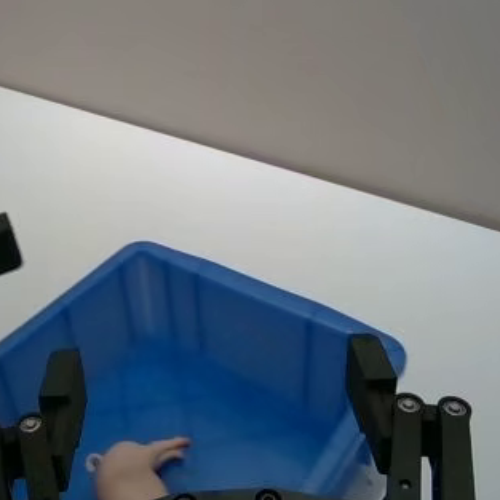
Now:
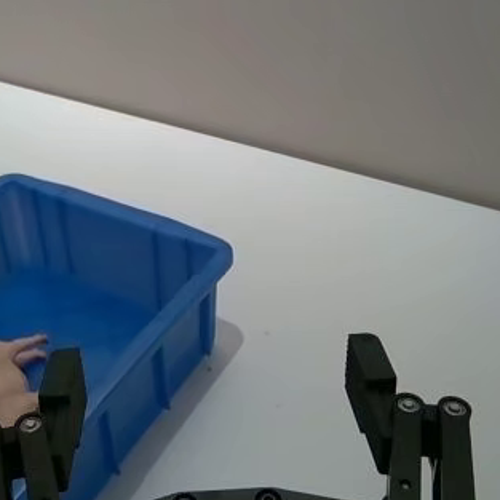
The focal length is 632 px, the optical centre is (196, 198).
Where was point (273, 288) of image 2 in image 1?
[435, 380]
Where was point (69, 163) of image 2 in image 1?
[188, 215]
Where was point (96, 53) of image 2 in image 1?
[214, 92]
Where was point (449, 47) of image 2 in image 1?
out of view
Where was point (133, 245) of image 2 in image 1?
[281, 333]
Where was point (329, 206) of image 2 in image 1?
[487, 276]
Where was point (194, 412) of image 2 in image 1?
out of view
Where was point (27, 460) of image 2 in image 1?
on the gripper
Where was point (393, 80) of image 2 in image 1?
out of view
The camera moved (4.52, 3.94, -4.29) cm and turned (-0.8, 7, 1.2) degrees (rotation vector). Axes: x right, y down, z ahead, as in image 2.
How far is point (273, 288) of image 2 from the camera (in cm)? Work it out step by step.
Match in image 1: (435, 380)
Lens distortion: small
Without the rotation = (435, 380) rotated by (0.8, -7, -1.2) degrees = (353, 360)
Parallax in x = 353 - 273 = 80 px
Pixels from centre = 353 - 196 = 157 px
Depth = (focal length * move right - pixels from centre * move ahead) / parallax = (632 * 4.52 - 157 * (-4.29)) / 80 = (2856.64 - (-673.53)) / 80 = 3530.17 / 80 = 44.1 cm
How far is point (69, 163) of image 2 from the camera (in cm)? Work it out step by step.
Match in image 1: (188, 215)
Lens distortion: small
Without the rotation = (188, 215) rotated by (0.8, -7, -1.2) degrees = (111, 207)
Parallax in y = 207 - 163 = 44 px
Pixels from centre = 207 - 198 = 9 px
Depth = (focal length * move down - pixels from centre * move ahead) / parallax = (632 * 3.94 - 9 * (-4.29)) / 44 = (2490.08 - (-38.61)) / 44 = 2528.69 / 44 = 57.5 cm
